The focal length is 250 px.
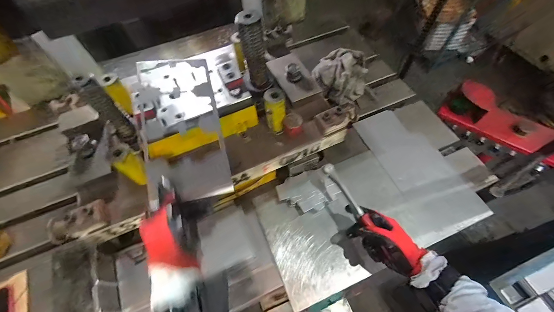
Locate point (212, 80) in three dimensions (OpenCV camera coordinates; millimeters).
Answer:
(-136, -159, 525)

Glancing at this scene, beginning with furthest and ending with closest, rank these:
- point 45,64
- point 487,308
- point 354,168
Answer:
point 45,64
point 354,168
point 487,308

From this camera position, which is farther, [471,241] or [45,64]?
[471,241]

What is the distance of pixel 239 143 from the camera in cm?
54.2

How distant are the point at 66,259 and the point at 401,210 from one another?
68.9cm

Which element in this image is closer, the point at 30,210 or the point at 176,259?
the point at 176,259

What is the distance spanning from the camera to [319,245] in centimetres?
56.0

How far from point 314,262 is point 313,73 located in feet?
1.757

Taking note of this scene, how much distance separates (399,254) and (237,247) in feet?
1.059

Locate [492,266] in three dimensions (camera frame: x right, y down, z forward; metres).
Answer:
(1.378, 0.708, 1.588)

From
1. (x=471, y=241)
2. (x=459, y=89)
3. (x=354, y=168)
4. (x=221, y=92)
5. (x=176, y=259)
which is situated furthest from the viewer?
(x=471, y=241)

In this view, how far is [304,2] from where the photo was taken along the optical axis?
91.5 centimetres

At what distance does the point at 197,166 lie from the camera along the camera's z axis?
382 millimetres

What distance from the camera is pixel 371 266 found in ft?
1.728

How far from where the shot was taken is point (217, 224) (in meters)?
0.559

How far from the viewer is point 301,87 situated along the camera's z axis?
59.4 cm

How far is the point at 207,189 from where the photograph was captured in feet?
1.247

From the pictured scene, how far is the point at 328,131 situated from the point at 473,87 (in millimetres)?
795

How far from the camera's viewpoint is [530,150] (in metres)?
0.946

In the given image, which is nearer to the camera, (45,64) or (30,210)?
(30,210)

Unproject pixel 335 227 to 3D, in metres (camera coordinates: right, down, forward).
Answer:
(0.136, 0.165, 0.576)

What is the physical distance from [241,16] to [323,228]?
1.538 ft

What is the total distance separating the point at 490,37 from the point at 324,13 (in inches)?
68.79
